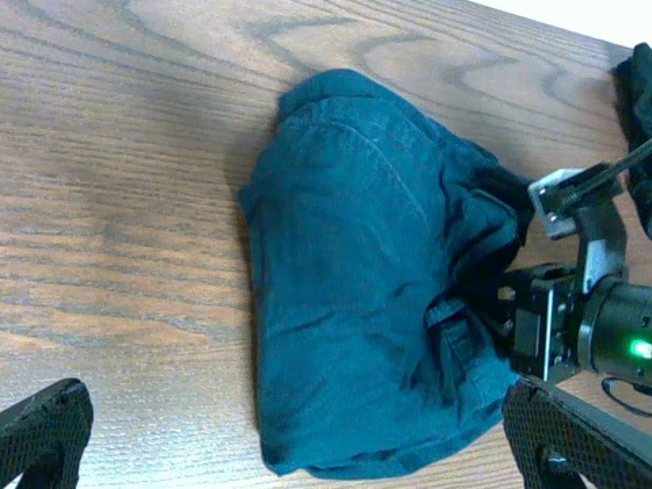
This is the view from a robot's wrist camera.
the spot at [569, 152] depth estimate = 0.491 meters
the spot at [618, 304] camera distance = 0.265 meters
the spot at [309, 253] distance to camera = 0.297 meters
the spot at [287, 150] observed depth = 0.312 meters
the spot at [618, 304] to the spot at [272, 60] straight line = 0.301 meters
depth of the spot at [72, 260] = 0.264 meters
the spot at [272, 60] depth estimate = 0.362 meters
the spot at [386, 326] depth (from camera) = 0.316 meters
